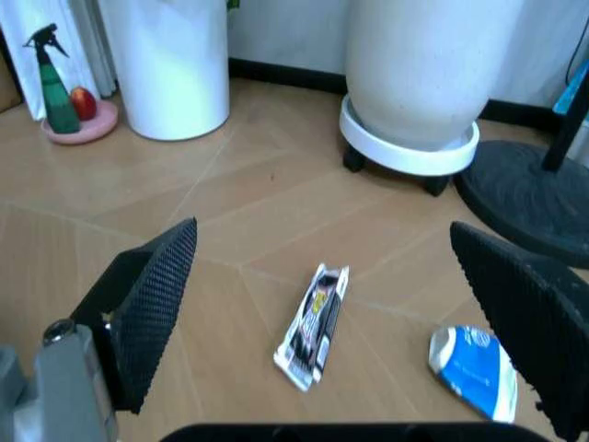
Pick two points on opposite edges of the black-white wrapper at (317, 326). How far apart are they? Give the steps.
Physical size ≈ 7.4 cm
Opposite edges: (293, 319), (334, 331)
Size in the image = √((334 - 293)² + (331 - 319)²) = 43 px
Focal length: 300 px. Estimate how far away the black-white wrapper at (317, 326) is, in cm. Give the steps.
Distance = focal length · physical size / size in the image = 300 · 7.4 / 43 = 51.6 cm
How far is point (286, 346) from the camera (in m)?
0.47
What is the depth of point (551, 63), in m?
1.02
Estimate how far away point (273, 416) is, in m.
0.43
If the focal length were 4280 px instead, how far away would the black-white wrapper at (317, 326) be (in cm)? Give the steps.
Distance = focal length · physical size / size in the image = 4280 · 7.4 / 43 = 736.6 cm
